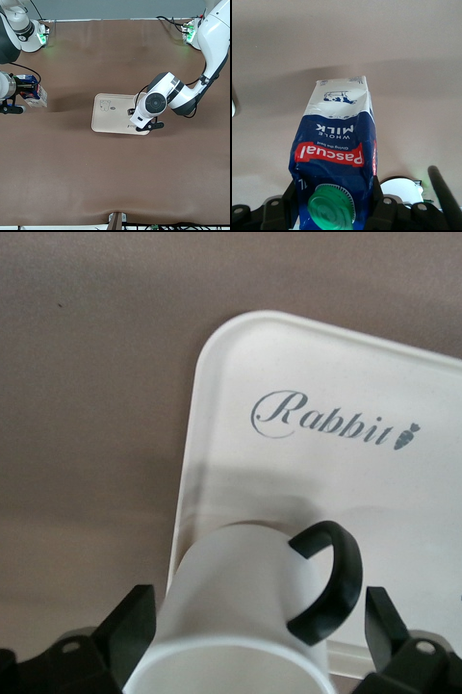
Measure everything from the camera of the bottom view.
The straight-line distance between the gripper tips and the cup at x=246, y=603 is 7 mm.
